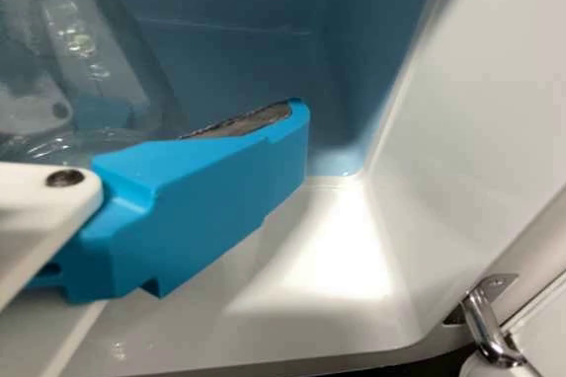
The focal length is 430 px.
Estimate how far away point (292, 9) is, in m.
0.273
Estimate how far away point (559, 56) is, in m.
0.101
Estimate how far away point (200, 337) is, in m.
0.148
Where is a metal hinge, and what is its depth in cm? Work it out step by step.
Pixel: (497, 347)
Edges: (487, 277), (496, 364)
Size in pixels = sqrt((496 - 487)^2 + (364 - 277)^2) = 87 px
True size: about 2.7 cm
Depth = focal length * true size / size in pixels = 430 * 2.7 / 87 = 13.3 cm
